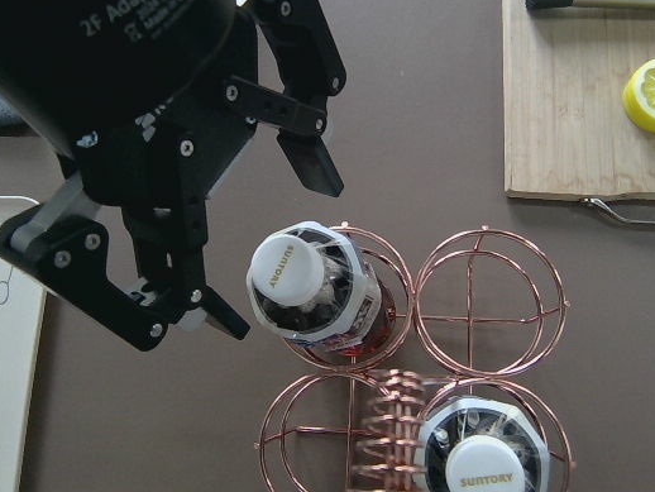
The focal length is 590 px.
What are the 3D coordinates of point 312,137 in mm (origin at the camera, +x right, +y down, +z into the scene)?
(-6, -45, 243)

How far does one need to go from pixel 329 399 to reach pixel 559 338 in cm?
18.7

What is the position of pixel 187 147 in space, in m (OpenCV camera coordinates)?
(-0.045, -0.032, 0.188)

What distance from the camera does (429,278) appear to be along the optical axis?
477 millimetres

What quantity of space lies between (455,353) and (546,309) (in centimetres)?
8.2

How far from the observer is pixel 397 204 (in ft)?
1.618

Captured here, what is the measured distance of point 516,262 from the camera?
47.8 centimetres

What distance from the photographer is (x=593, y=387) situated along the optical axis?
452 millimetres

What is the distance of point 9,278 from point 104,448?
0.160m

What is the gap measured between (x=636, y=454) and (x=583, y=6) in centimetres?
37.9

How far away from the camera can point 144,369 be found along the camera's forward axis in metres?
0.468

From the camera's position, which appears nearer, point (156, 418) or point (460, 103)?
point (156, 418)

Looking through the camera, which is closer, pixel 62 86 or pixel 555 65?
pixel 62 86

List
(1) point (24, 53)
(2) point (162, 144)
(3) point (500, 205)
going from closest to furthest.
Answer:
1. (1) point (24, 53)
2. (2) point (162, 144)
3. (3) point (500, 205)

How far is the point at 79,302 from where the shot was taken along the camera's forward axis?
7.28 inches

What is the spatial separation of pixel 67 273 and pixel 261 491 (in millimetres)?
319

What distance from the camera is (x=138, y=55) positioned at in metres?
0.150

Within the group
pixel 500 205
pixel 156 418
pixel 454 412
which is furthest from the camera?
pixel 500 205

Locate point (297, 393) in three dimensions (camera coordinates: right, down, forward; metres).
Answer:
(-0.023, 0.114, 0.457)

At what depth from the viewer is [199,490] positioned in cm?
44.5

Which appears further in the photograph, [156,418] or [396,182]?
[396,182]

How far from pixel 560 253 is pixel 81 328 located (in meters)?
0.393

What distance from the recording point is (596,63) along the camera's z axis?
51.0 centimetres
